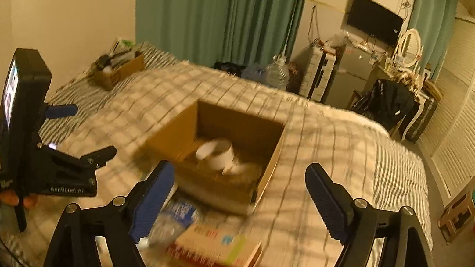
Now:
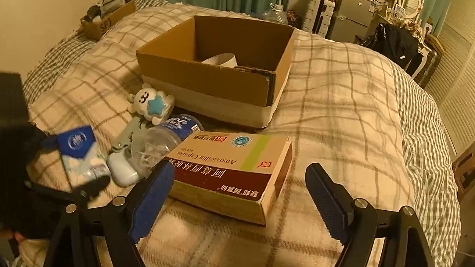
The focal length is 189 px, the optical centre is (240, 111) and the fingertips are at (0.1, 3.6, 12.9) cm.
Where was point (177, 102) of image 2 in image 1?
[180, 187]
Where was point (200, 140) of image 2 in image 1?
[198, 234]
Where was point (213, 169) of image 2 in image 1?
[206, 260]
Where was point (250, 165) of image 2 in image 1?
[230, 261]
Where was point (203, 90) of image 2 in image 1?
[201, 187]
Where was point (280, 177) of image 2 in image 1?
out of view
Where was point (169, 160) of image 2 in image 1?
[176, 246]
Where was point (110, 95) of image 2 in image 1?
[124, 172]
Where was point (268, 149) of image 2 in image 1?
[243, 251]
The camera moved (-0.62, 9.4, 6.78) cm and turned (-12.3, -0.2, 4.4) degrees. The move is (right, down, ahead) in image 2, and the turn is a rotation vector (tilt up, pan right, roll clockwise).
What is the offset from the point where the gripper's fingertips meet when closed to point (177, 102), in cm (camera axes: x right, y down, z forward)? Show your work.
Same point in image 1: (180, 187)
Lens distortion: too large to triangulate
Depth ≈ 28.1 cm
Right of the camera ≈ -9.8 cm
Down from the camera ≈ -1.5 cm
From the fingertips = (right, down, depth) - fingertips = (-9.8, -1.5, 28.1) - (0.1, 3.6, 12.9) = (-9.9, -5.1, 15.2) cm
If I closed now, would that point be between the fingertips? no
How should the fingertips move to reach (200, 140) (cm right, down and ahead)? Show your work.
Same point in image 1: (198, 234)
Lens distortion: too large to triangulate
Depth ≈ 17.8 cm
Right of the camera = (x - centre x) · depth / focal length = (200 - 240) · 17.8 / 189 = -3.8 cm
Down from the camera = (y - centre y) · depth / focal length = (140 - 111) · 17.8 / 189 = 2.7 cm
From the fingertips = (right, down, depth) - fingertips = (-3.8, 2.7, 17.8) - (0.1, 3.6, 12.9) = (-3.9, -0.9, 4.9) cm
If I closed now, would that point be between the fingertips? no
